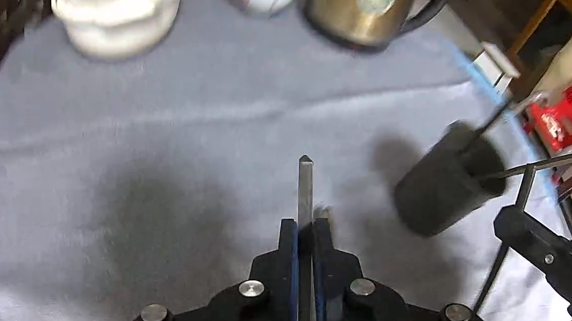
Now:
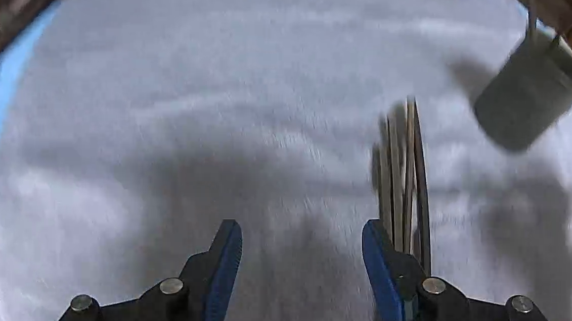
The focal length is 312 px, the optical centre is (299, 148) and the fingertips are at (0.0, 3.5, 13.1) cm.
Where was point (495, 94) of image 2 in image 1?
[410, 192]
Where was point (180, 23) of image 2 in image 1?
[108, 125]
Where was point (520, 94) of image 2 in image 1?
[432, 195]
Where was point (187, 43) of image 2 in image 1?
[116, 152]
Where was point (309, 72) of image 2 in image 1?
[231, 181]
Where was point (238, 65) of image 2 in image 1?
[165, 179]
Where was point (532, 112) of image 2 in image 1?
[444, 209]
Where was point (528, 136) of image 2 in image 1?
[442, 226]
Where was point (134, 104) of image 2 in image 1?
[76, 225]
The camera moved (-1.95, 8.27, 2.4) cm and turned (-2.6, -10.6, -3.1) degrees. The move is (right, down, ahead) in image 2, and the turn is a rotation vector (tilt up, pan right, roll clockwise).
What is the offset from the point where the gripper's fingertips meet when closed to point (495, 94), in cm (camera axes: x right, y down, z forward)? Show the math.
Match in image 1: (410, 192)
Lens distortion: too large to triangulate
Depth by eye ≈ 23.6 cm
Right of the camera ≈ 17.6 cm
Down from the camera ≈ -4.9 cm
From the fingertips = (right, down, depth) − fingertips = (17.6, -4.9, 23.6) − (0.0, 3.5, 13.1) = (17.6, -8.4, 10.5) cm
Between the fingers? no
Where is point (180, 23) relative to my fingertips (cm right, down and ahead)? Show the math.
Match in image 1: (108, 125)
Lens distortion: too large to triangulate
Depth by eye ≈ 28.4 cm
Right of the camera ≈ -12.1 cm
Down from the camera ≈ -12.9 cm
From the fingertips = (right, down, depth) − fingertips = (-12.1, -12.9, 28.4) − (0.0, 3.5, 13.1) = (-12.1, -16.4, 15.3) cm
Between the fingers? no
